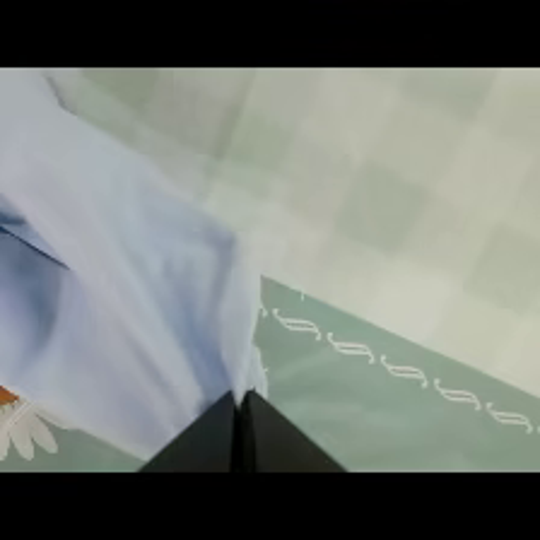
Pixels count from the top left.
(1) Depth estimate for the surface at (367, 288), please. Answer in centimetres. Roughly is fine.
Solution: The camera is 33 cm from the surface at (367, 288).
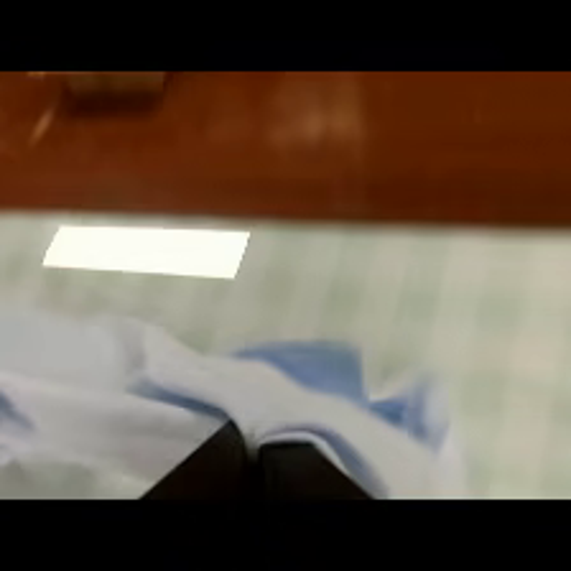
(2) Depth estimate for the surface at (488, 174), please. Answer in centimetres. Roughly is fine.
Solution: The camera is 59 cm from the surface at (488, 174).
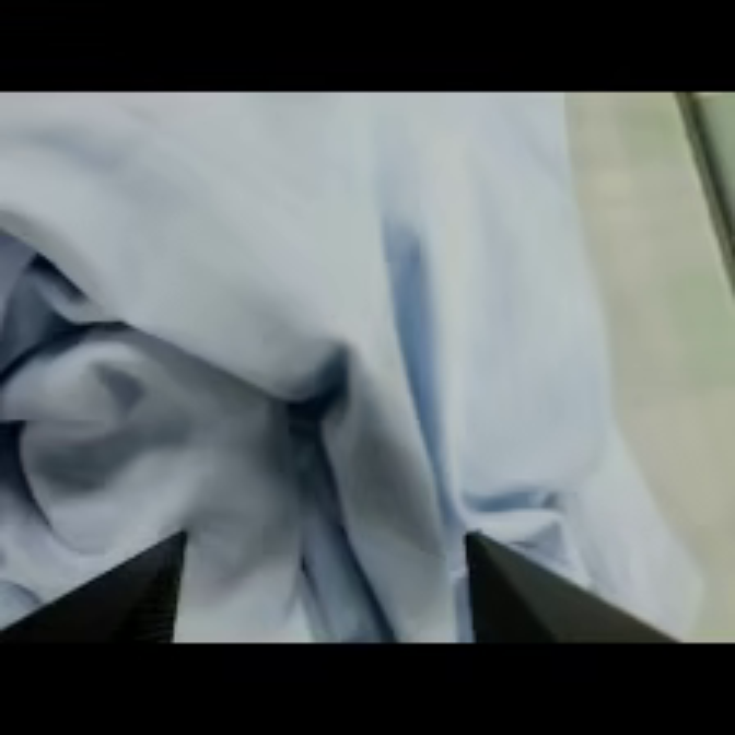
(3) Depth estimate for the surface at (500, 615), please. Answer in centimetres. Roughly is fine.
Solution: The camera is 17 cm from the surface at (500, 615).
